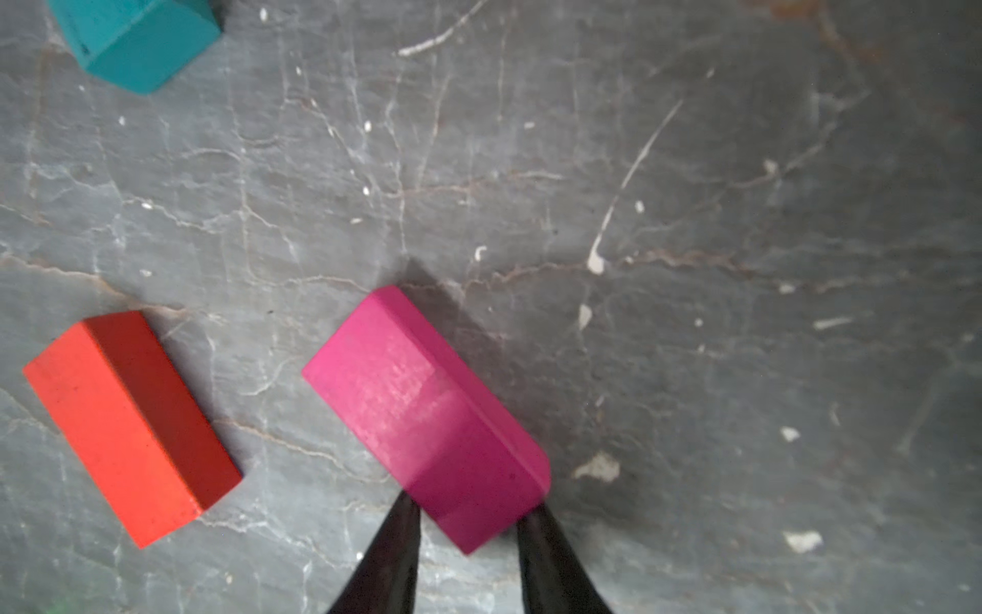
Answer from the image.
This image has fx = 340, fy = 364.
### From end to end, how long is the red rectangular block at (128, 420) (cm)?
6.0 cm.

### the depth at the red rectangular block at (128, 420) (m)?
Estimated at 0.096 m.

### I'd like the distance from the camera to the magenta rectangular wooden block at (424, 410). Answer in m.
0.081 m from the camera.

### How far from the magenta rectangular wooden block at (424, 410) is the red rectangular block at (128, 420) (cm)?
About 8.7 cm.

